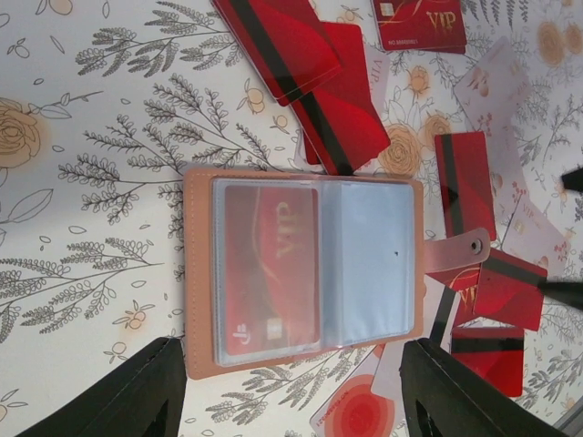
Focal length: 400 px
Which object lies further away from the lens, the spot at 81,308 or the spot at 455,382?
spot at 81,308
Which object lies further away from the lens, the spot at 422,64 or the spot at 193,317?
spot at 422,64
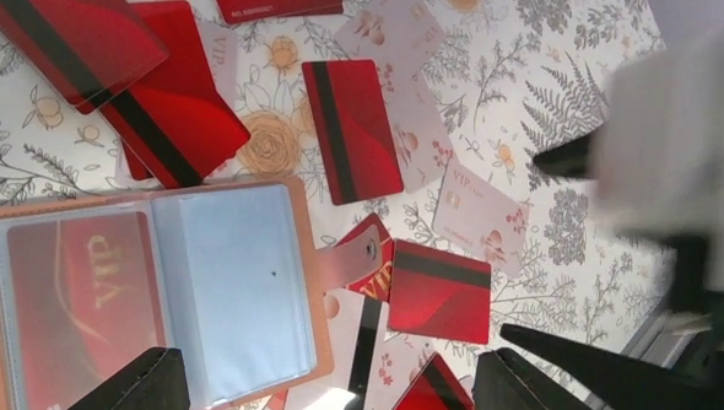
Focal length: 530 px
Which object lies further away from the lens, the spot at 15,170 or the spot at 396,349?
spot at 396,349
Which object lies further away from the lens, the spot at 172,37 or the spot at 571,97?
spot at 571,97
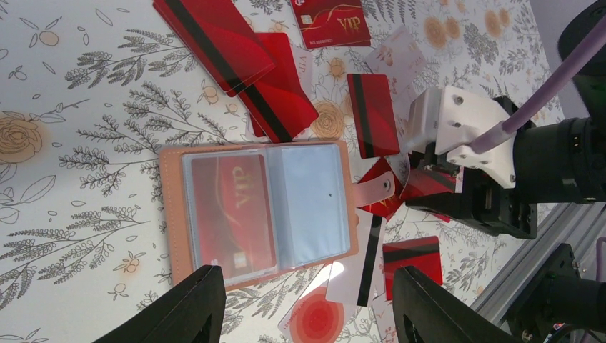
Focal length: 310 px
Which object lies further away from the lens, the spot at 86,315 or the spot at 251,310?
spot at 251,310
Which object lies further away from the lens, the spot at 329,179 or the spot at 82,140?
spot at 329,179
